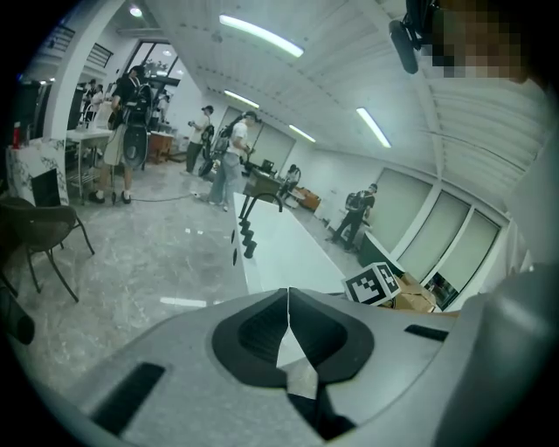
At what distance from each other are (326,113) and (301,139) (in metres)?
2.302

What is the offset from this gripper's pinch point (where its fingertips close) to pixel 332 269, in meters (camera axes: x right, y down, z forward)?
(0.368, 0.299, 0.851)

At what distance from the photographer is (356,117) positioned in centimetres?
225.4

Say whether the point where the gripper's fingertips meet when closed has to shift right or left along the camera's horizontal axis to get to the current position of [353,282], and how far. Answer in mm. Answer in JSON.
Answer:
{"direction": "right", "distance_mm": 110}

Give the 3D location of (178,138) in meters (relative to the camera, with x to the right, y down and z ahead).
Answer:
(-3.884, -3.174, 3.610)

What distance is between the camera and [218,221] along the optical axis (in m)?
1.777

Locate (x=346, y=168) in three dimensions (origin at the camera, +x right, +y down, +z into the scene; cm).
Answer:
(219.1, -193.5, 419.1)

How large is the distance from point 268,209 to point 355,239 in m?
2.696

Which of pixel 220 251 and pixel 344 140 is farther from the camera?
pixel 344 140

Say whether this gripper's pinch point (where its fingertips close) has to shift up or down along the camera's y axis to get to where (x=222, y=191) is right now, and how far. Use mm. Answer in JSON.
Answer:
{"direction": "up", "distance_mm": 603}

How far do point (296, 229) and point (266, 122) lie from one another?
17.055 feet

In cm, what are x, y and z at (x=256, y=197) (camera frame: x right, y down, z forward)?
(-17.3, -16.6, 81.6)

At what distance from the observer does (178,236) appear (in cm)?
118.0

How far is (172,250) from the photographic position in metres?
1.011

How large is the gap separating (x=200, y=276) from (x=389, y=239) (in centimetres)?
385.0

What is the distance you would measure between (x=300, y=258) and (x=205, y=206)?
1685 millimetres

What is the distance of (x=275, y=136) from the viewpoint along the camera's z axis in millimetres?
4796

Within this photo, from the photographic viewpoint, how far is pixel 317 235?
3.182 m

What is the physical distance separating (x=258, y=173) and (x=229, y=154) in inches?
26.65

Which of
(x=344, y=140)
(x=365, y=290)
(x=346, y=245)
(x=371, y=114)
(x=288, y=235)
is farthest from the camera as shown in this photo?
(x=344, y=140)

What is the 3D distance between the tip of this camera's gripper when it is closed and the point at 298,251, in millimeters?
1246

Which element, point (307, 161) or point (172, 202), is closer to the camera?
point (172, 202)

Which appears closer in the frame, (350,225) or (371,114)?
(371,114)

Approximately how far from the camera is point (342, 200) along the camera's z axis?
404.0 centimetres

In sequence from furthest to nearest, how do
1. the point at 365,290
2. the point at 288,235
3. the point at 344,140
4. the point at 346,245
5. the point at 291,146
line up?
the point at 291,146 → the point at 344,140 → the point at 346,245 → the point at 288,235 → the point at 365,290

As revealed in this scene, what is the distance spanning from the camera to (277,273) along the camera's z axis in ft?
4.133

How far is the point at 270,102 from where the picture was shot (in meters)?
3.360
